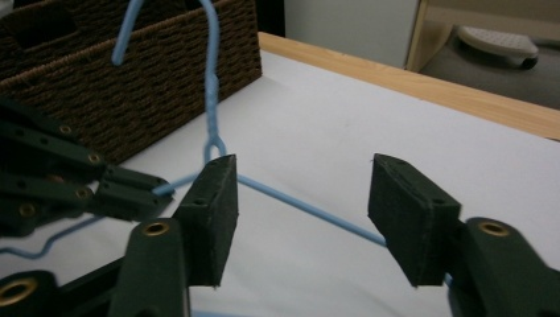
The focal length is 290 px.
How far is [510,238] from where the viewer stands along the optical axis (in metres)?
0.061

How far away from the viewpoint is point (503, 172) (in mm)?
268

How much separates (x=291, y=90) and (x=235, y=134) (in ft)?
0.369

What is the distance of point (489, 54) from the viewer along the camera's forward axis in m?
1.538

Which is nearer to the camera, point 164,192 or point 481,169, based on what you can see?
point 164,192

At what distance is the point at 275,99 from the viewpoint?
0.394 m

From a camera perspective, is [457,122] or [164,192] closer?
[164,192]

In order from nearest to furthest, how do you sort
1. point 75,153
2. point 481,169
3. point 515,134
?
point 75,153 < point 481,169 < point 515,134

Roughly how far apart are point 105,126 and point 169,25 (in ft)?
0.410

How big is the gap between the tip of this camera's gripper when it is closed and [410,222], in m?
0.046

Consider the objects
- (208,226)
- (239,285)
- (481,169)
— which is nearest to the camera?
(208,226)

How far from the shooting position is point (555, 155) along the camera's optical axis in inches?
10.86

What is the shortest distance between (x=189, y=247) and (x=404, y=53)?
1504mm

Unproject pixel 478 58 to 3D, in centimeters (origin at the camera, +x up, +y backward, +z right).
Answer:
(53.2, -152.2, 106.5)

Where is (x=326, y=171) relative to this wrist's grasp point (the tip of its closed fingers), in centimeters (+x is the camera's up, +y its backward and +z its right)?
(-0.7, -18.0, 3.9)

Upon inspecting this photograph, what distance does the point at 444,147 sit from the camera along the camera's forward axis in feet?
0.979

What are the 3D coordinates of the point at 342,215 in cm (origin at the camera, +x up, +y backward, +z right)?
(-5.1, -25.3, 5.6)

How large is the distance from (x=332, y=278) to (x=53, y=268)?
0.765 ft

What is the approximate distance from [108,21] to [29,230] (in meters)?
0.464

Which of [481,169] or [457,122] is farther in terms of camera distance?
[457,122]

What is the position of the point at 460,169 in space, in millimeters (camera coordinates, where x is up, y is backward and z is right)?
(-11, -276, 175)

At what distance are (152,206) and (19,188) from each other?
59mm

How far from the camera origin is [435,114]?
33.7cm

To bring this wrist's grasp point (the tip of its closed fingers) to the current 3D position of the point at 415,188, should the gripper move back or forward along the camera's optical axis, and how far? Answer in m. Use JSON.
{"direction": "back", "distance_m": 0.035}

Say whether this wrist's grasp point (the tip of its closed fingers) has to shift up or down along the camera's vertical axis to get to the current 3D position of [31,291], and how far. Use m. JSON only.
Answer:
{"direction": "down", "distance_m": 0.018}

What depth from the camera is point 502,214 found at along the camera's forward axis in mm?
238

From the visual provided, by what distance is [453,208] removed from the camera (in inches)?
2.69
